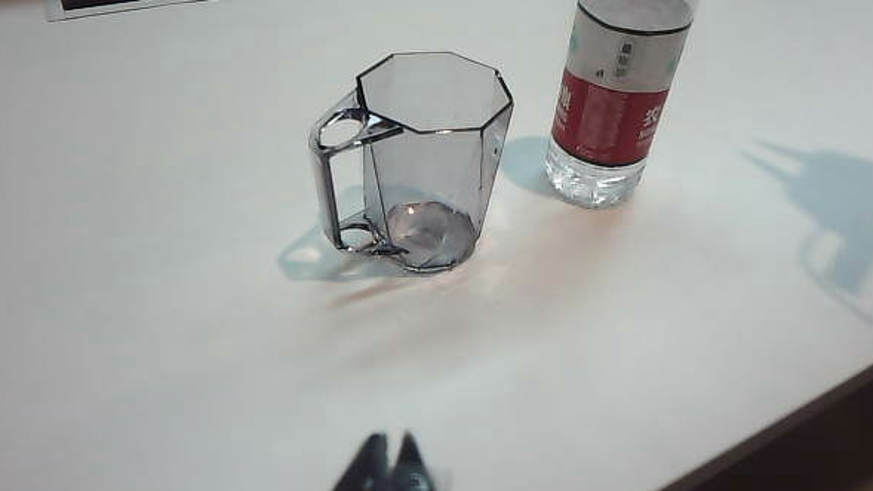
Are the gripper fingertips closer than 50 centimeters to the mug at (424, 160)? yes
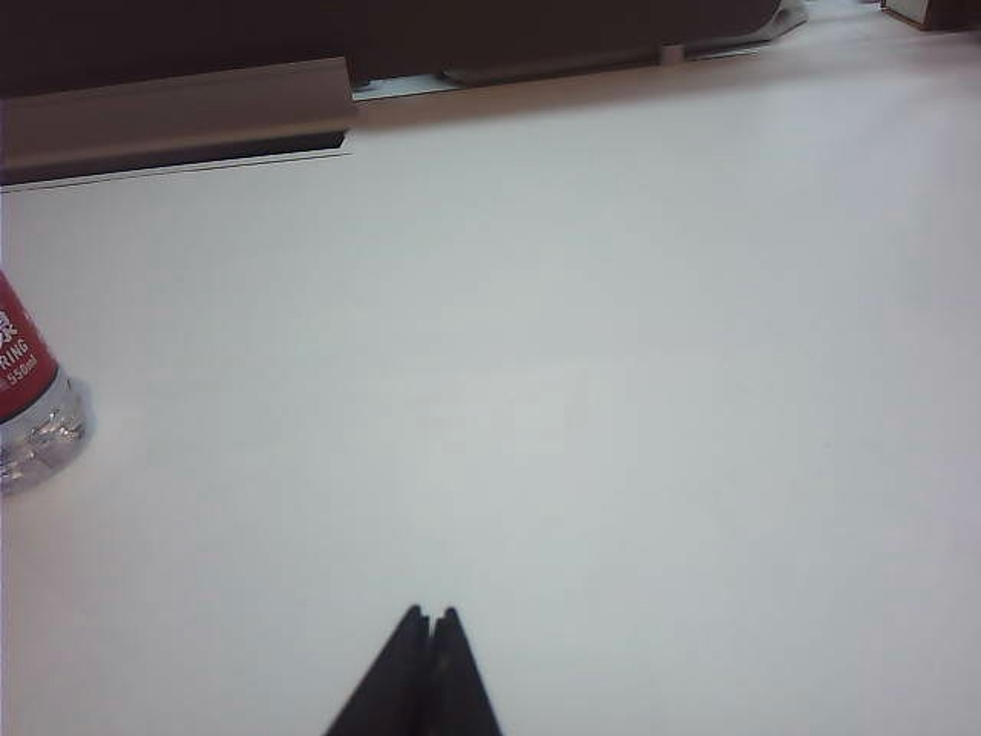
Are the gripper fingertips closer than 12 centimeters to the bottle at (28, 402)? no
